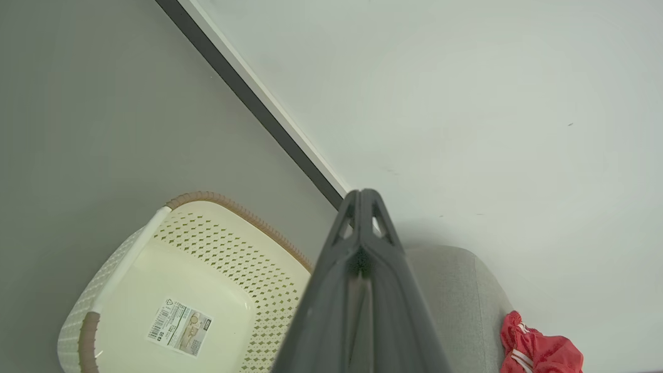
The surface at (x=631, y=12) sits 41.4 cm from the camera.
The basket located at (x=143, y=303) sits 42.4 cm from the camera.
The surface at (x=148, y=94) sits 50.8 cm from the camera.
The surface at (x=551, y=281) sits 86.0 cm from the camera.
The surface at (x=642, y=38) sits 43.2 cm from the camera.
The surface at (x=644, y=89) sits 47.7 cm from the camera.
